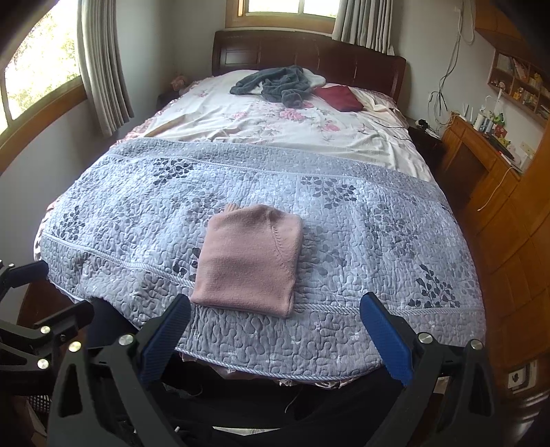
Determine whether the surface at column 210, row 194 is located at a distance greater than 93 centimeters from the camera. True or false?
False.
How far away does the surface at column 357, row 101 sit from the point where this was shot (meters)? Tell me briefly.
Looking through the camera, the surface at column 357, row 101 is about 1.245 meters away.
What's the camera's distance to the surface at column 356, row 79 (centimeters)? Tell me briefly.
Along the camera's viewing axis, the surface at column 356, row 79 is 143.4 centimeters out.
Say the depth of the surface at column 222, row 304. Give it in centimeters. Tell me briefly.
The surface at column 222, row 304 sits 41.5 centimeters from the camera.
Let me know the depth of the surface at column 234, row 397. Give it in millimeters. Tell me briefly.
The surface at column 234, row 397 appears at a camera distance of 663 millimeters.
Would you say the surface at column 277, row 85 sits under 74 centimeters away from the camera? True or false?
False.
